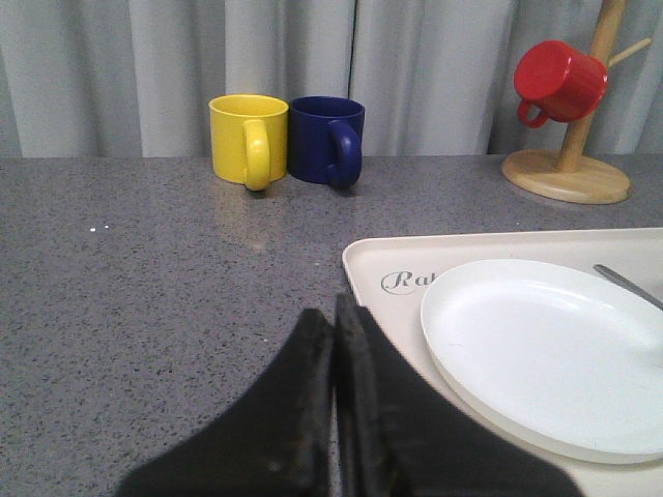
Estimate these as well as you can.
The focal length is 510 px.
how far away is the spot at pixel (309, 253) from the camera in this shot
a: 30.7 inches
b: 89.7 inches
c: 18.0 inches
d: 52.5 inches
c

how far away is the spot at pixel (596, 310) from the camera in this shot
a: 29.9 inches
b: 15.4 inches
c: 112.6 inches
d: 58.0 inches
b

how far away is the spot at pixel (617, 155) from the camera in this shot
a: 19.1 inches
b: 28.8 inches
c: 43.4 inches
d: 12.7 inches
b

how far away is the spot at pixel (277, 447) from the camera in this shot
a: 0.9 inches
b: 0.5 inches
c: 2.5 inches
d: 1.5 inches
c

